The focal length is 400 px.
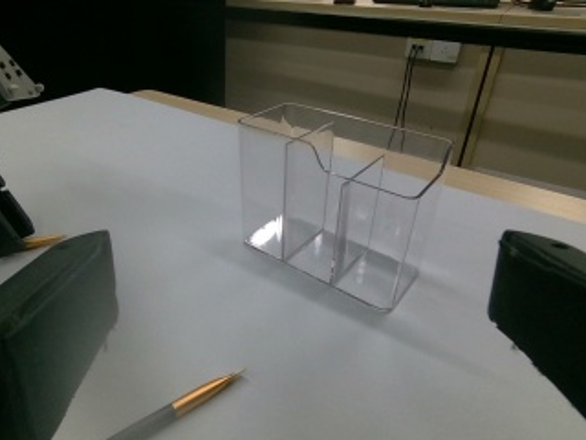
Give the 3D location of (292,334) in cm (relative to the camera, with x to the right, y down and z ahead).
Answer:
(-0.1, 7.0, 24.4)

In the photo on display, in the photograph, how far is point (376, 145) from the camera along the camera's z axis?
279 millimetres

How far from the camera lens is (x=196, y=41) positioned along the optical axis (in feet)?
4.573

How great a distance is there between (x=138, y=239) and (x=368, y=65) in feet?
4.608

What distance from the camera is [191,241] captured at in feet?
1.048

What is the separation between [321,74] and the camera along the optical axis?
64.70 inches

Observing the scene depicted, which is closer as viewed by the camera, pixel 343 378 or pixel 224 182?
pixel 343 378

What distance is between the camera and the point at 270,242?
301 millimetres

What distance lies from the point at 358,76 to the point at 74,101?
1172 mm

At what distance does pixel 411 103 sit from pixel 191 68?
821 mm

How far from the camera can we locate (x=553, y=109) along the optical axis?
1.293m

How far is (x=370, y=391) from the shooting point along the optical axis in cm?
21.4

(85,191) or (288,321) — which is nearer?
(288,321)

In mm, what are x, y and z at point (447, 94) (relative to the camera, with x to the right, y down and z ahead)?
(538, -440, 1426)

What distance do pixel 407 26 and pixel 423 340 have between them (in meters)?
1.024

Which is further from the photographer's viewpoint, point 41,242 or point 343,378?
point 41,242

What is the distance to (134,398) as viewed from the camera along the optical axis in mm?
200
